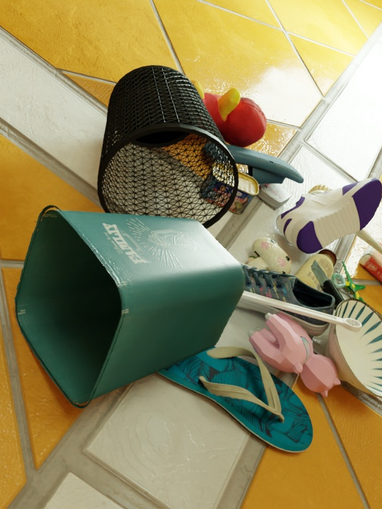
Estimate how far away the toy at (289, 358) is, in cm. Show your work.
Opposite edges: (265, 324), (340, 383)
Actual span across the line of sight ≈ 15.0 cm
Apparent span = sqrt((340 - 265)^2 + (383 - 324)^2) = 95 px
Focal length ≈ 650 px
Depth = focal length * actual span / apparent span = 650 * 15.0 / 95 = 102.6 cm
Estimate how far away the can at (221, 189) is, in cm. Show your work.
Opposite edges: (204, 197), (248, 168)
Actual span across the line of sight ≈ 10.0 cm
Apparent span = sqrt((248 - 204)^2 + (197 - 168)^2) = 53 px
Depth = focal length * actual span / apparent span = 650 * 10.0 / 53 = 122.6 cm
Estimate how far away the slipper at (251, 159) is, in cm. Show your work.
Opposite edges: (204, 151), (303, 180)
Actual span across the line of sight ≈ 20.9 cm
Apparent span = sqrt((303 - 204)^2 + (180 - 151)^2) = 103 px
Depth = focal length * actual span / apparent span = 650 * 20.9 / 103 = 131.9 cm
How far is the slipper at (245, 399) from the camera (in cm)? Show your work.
Opposite edges: (183, 360), (311, 444)
Actual span across the line of sight ≈ 22.2 cm
Apparent span = sqrt((311 - 183)^2 + (444 - 360)^2) = 153 px
Depth = focal length * actual span / apparent span = 650 * 22.2 / 153 = 94.3 cm
